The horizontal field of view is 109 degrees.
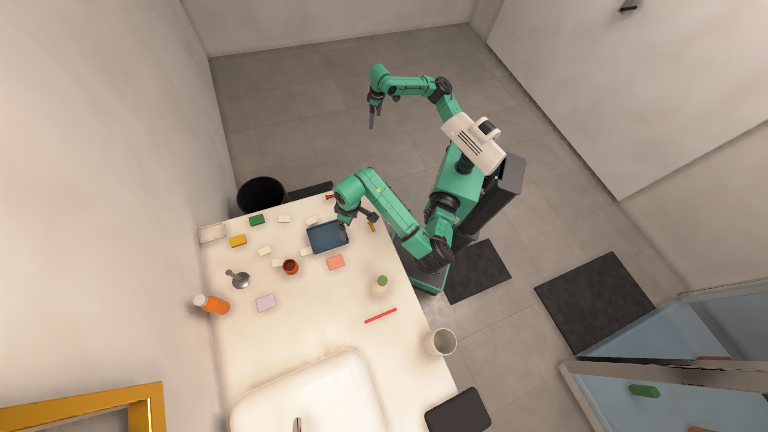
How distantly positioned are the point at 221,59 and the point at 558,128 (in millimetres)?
3525

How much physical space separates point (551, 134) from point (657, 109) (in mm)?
865

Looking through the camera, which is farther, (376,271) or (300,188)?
(300,188)

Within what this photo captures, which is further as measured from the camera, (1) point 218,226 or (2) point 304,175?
(2) point 304,175

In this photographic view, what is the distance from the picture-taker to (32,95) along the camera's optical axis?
1.861 ft

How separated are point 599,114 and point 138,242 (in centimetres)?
323.3

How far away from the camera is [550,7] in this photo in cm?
254.8

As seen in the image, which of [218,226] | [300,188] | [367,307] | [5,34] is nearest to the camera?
[5,34]

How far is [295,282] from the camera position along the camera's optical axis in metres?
1.121

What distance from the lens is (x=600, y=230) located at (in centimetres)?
241.3

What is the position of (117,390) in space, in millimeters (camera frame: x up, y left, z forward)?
(-305, 467, 481)

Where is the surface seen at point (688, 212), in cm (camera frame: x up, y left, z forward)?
(2.7, -234.8, 212.0)

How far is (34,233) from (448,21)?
4171 millimetres

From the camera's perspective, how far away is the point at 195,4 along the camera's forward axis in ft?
7.868

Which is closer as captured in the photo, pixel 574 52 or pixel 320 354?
pixel 320 354

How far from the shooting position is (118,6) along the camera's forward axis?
1.112m

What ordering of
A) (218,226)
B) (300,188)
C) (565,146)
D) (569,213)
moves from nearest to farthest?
(218,226) < (300,188) < (569,213) < (565,146)

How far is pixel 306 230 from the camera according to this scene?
1191 millimetres

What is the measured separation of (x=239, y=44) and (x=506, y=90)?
113.65 inches

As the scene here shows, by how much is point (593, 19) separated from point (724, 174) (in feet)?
4.968

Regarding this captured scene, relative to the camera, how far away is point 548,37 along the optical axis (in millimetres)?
2648

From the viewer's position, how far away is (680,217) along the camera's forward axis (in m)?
2.175

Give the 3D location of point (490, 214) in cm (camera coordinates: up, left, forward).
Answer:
(0.6, -41.5, 107.0)
